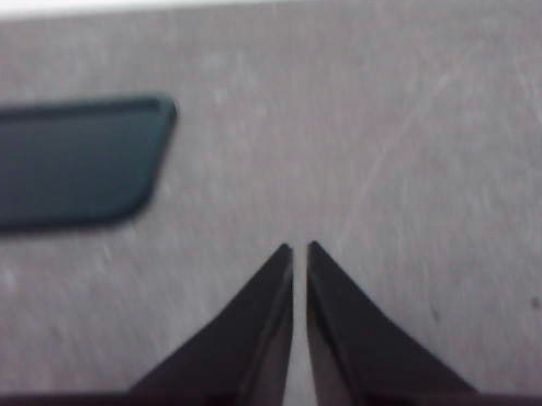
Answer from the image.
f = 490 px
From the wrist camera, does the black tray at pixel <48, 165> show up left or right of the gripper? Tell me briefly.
Hmm, left.

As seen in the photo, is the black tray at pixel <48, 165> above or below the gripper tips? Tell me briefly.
In the photo, the black tray at pixel <48, 165> is above the gripper tips.

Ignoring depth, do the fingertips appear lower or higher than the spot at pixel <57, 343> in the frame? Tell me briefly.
In the frame, the fingertips appear higher than the spot at pixel <57, 343>.

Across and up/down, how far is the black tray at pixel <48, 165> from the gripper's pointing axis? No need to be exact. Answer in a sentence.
Shift 0.19 m left and 0.08 m down.

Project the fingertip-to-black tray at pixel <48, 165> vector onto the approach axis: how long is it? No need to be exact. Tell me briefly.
Around 0.24 m forward.

